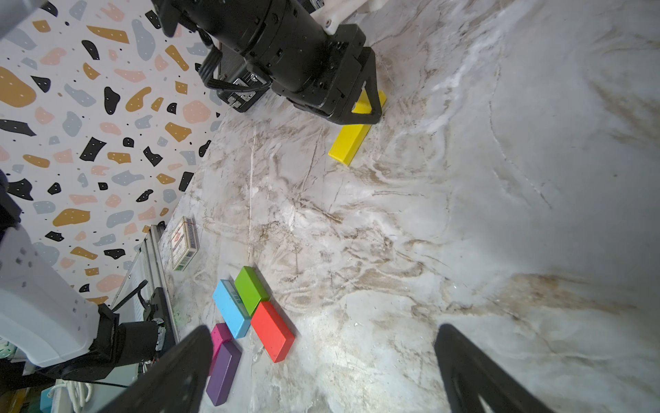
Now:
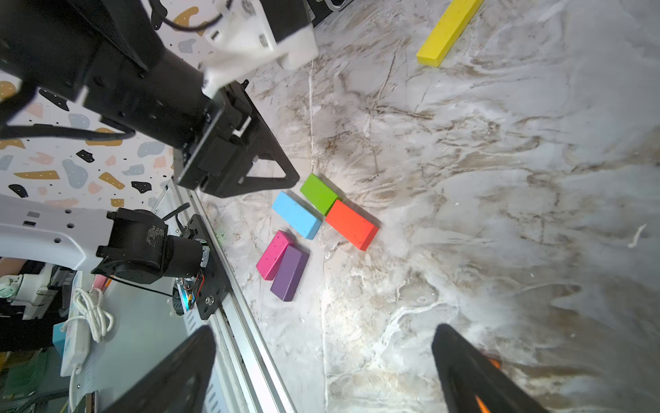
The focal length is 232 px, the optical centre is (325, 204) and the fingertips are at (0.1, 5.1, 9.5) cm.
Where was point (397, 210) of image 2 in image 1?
[310, 319]
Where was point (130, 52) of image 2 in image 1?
out of view
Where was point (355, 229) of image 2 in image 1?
[272, 340]
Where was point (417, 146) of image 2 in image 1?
[328, 250]
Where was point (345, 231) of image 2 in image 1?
[264, 340]
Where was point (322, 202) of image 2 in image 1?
[250, 302]
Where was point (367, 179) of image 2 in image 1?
[289, 279]
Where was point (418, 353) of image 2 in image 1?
out of view
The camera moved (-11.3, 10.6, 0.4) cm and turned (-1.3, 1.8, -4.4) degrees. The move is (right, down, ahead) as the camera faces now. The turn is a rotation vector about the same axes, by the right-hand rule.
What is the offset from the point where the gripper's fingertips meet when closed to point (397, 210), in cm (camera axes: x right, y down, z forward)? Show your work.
In image 1: (310, 319)
Lens distortion: small
Without the rotation = (310, 319) rotated by (1.3, -1.8, 4.4) degrees = (294, 311)
Disparity in x = 294 − 397 = -103 px
Pixels from centre = 294 − 325 = -31 px
Depth = (focal length × move right − pixels from centre × move ahead) ÷ disparity = (232 × (-11.3) − (-31) × 0.4) ÷ (-103) = (-2621.6 − (-12.4)) ÷ (-103) = -2609.2 ÷ (-103) = 25.3 cm
Right of the camera ≈ 8.0 cm
Down from the camera ≈ 0.5 cm
Offset = (right, down, depth) − fingertips = (8.0, 0.5, 25.3) − (0.1, 5.1, 9.5) = (7.9, -4.6, 15.8) cm
Between the fingers? no
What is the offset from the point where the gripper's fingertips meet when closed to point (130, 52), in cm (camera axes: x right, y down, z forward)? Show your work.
In image 1: out of view, so can't triangulate
Depth by eye ≈ 12.1 cm
Right of the camera ≈ -10.2 cm
Down from the camera ≈ -7.4 cm
Offset = (right, down, depth) − fingertips = (-10.2, -7.4, 12.1) − (0.1, 5.1, 9.5) = (-10.3, -12.5, 2.6) cm
Between the fingers? no
